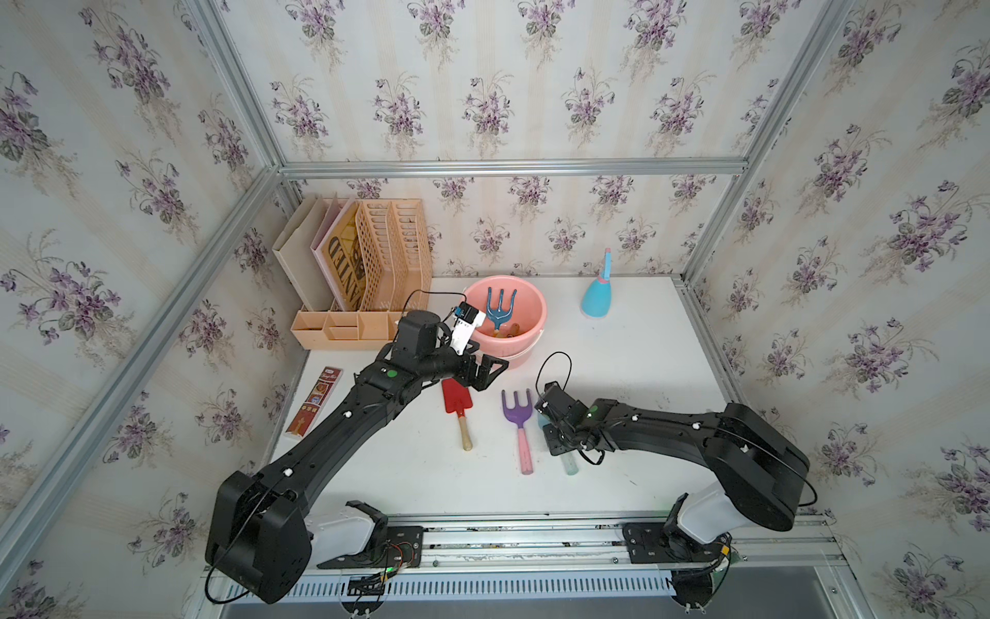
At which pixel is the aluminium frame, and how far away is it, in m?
(720, 344), 1.128 m
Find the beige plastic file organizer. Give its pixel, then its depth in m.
(395, 233), 1.088 m
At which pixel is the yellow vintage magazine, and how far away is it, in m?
(342, 256), 0.970 m
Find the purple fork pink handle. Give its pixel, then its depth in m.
(518, 414), 0.914 m
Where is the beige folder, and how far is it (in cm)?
(293, 249), 86.9 cm
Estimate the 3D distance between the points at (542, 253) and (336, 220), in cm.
61.4
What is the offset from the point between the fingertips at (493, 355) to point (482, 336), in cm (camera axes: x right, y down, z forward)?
-2.6, -3.3, 8.7
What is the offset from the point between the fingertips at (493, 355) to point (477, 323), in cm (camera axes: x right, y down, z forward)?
-2.9, -6.7, -7.7
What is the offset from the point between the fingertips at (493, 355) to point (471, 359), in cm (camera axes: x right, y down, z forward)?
-3.9, -0.4, -10.3
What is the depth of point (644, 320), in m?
1.13
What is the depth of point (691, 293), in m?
1.26
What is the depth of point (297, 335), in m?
0.99
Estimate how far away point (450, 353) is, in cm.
68.4
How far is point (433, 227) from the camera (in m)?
1.14
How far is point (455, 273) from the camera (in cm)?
125.9
